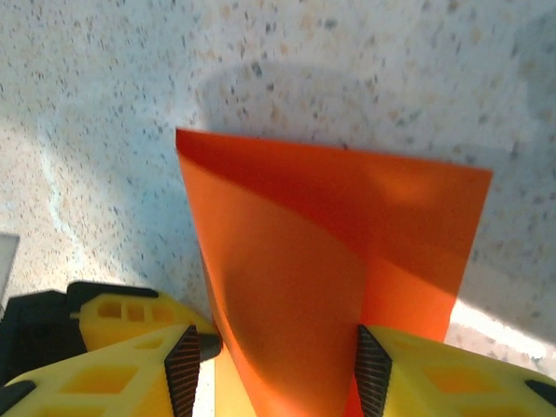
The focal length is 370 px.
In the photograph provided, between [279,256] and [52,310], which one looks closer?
[279,256]

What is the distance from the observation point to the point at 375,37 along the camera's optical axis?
9.3 centimetres

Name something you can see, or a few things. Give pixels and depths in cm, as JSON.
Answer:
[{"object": "bench", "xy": [364, 55], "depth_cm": 9.6}]

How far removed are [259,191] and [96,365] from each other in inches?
2.73

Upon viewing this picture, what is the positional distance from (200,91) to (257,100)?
0.027 meters

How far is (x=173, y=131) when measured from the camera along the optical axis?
0.492 ft

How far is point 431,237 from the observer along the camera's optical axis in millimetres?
100

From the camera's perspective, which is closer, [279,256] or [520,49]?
[520,49]

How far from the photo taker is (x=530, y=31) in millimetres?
75

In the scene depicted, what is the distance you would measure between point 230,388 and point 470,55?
0.567ft

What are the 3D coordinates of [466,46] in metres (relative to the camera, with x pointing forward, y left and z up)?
(0.082, -0.043, 0.037)

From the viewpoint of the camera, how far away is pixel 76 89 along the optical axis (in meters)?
0.185

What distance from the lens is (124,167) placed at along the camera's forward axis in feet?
0.592

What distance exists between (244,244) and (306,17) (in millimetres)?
71

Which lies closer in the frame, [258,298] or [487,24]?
[487,24]

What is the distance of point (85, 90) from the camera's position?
0.181 meters

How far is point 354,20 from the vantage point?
95mm

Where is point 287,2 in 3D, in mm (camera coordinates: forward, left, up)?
(104, -3, 59)
